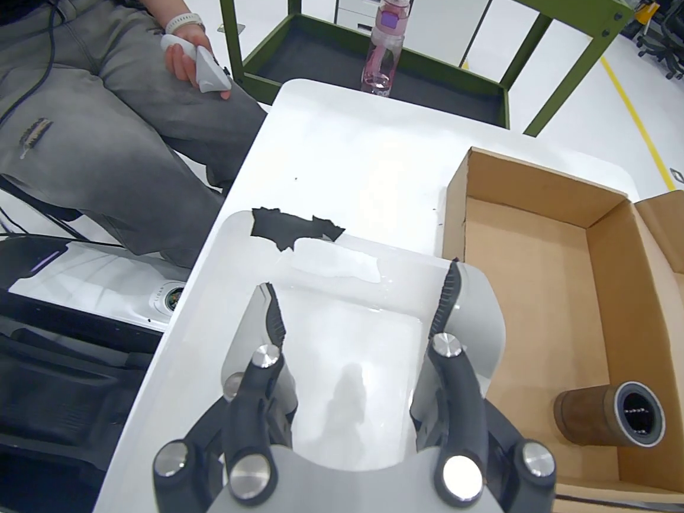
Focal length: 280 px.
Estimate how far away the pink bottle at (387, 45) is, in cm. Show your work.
Actual size ≈ 7.3 cm
Opposite edges: (370, 42), (402, 48)
Size in pixels = sqrt((402 - 370)^2 + (48 - 42)^2) = 33 px
Depth = focal length * actual size / size in pixels = 280 * 7.3 / 33 = 61.9 cm
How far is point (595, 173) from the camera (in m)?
0.44
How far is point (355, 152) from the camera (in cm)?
38.5
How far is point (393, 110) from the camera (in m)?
0.43
